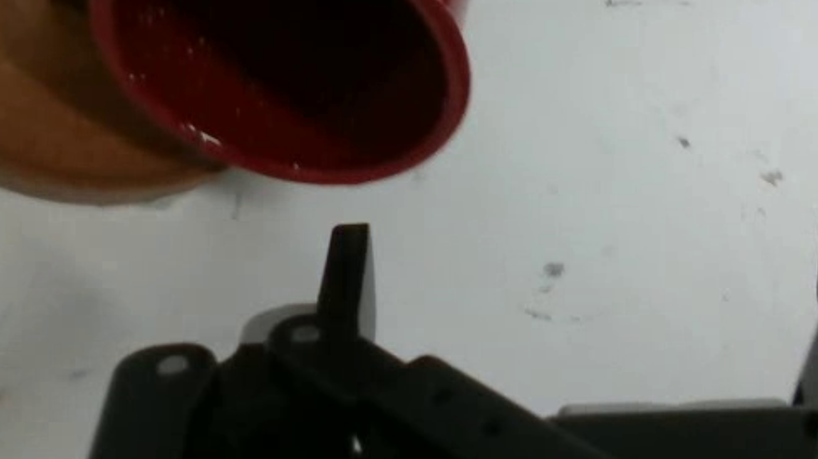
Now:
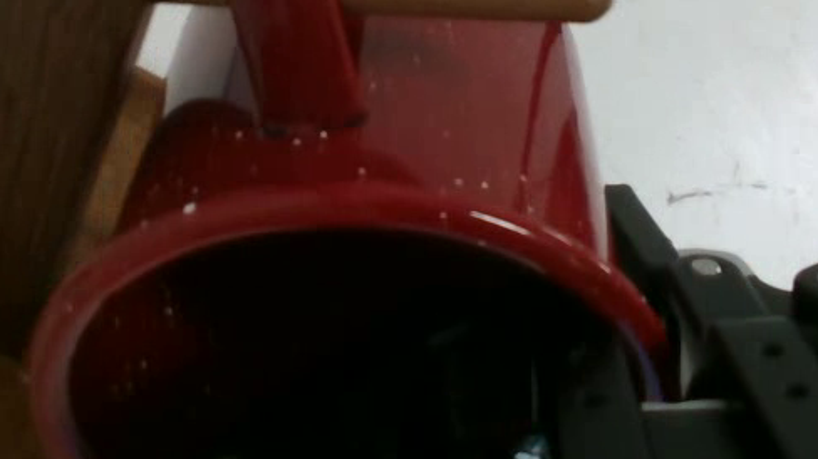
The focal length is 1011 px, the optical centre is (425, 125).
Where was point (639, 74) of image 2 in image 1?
out of view
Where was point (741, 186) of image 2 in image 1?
[668, 2]
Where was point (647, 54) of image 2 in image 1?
out of view
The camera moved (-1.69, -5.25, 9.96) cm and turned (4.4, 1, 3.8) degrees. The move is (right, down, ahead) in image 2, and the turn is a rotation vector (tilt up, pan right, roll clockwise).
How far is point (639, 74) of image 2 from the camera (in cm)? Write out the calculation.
Same point in image 1: out of view, so can't triangulate
Depth ≈ 39.9 cm
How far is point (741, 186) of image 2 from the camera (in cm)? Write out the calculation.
Same point in image 1: (668, 2)
Lens distortion: small
Corrected for the turn = (668, 2) rotated by (-4.4, -1, -3.8) degrees = (642, 65)
Parallax in y = 65 - 186 = -121 px
Pixels from centre = 65 - 125 = -60 px
Depth = (focal length · move down - pixels from centre · move ahead) / parallax = (1011 · (-5.25) - (-60) · 9.96) / (-121) = (-5307.75 - (-597.6)) / (-121) = -4710.15 / (-121) = 38.9 cm
